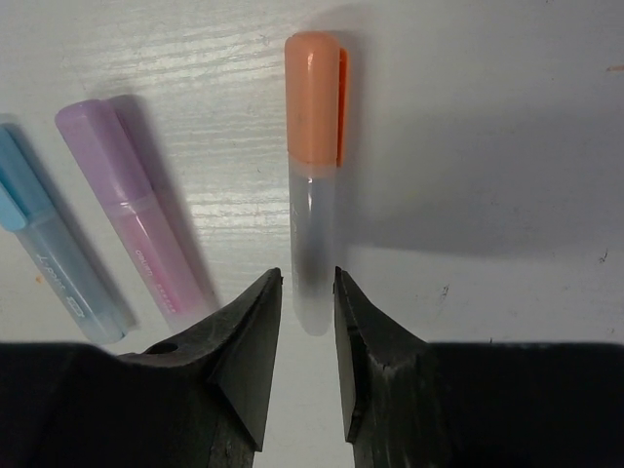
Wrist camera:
What's the camera's distance to the orange-capped pen at pixel [314, 156], in cm? A rough figure will do. ~13 cm.
What is the depth value of the spot at [422, 370], in cm? A rough figure will do. ~3 cm.
If you measured straight from the spot at [128, 256] to the orange-capped pen at pixel [314, 156] with a ruler, what would you get, in cm? A rough figure will do. ~12 cm.
Report the depth value at the spot at [63, 109]. I need it in cm. A rough figure will do. ~14 cm.
The spot at [128, 256] vs the spot at [216, 40]: how much deeper into the scene is the first, in cm? A rough figure will do. ~5 cm.
